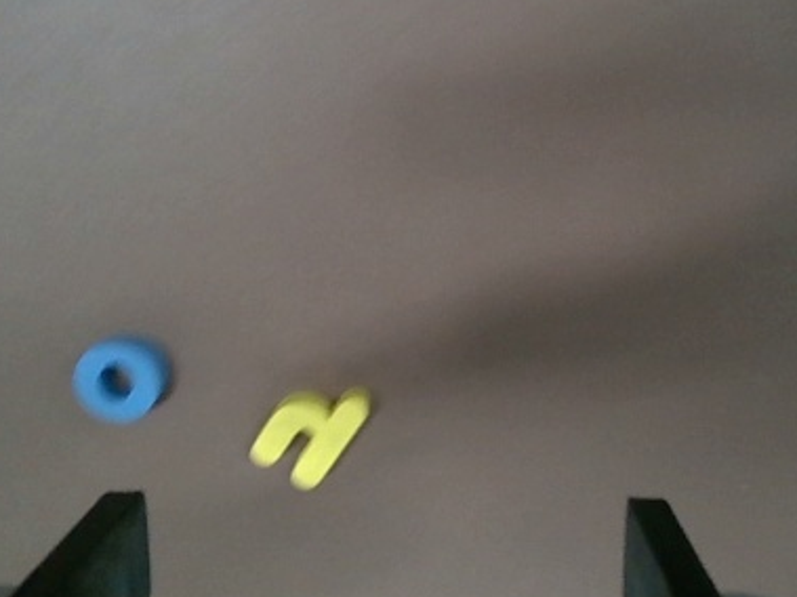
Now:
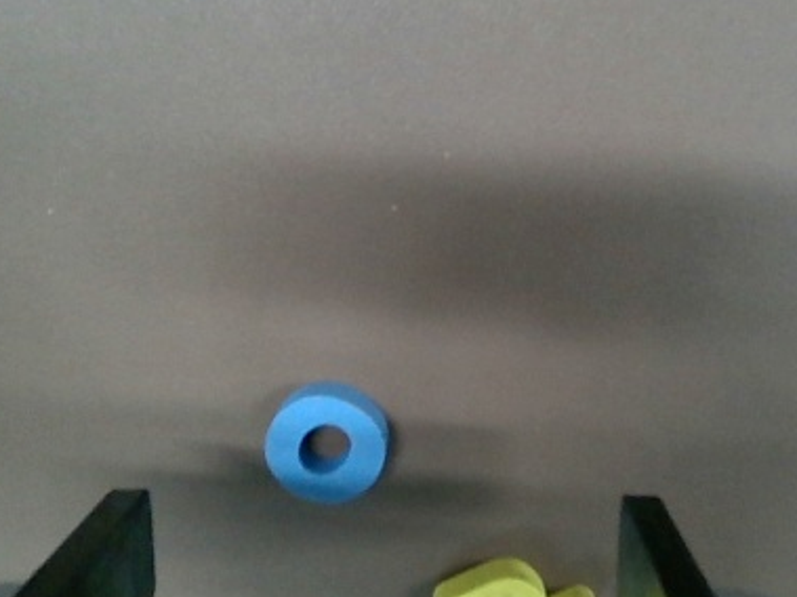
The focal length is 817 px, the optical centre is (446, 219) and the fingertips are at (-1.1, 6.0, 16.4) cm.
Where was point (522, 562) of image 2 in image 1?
[301, 392]
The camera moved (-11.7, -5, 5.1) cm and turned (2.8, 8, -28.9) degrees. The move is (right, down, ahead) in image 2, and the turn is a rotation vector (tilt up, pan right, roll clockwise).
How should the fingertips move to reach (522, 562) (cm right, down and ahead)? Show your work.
Same point in image 1: (301, 392)
Lens distortion: small
With the camera's turn undone = (301, 392) rotated by (-2.8, -8, 28.9) degrees = (102, 315)
Shift in x = 102 - 522 = -420 px
Pixels from centre = 102 - 446 = -344 px
Depth = (focal length * move right - pixels from centre * move ahead) / shift = (817 * (-11.7) - (-344) * 5.1) / (-420) = (-9558.9 - (-1754.4)) / (-420) = -7804.5 / (-420) = 18.6 cm
Right of the camera = (x - centre x) * depth / focal length = (522 - 446) * 18.6 / 817 = 1.7 cm
Down from the camera = (y - centre y) * depth / focal length = (562 - 219) * 18.6 / 817 = 7.8 cm
Offset = (right, down, depth) - fingertips = (1.7, 7.8, 18.6) - (-1.1, 6.0, 16.4) = (2.8, 1.8, 2.2) cm
Would the fingertips close on that exact spot? no
